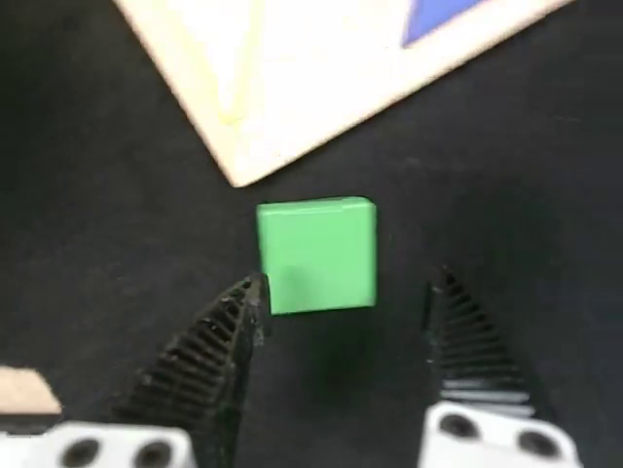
Quick one: depth of the green square? Answer: The green square sits about 13.9 centimetres away.
is the green square thinner than 2.4 centimetres across Answer: No.
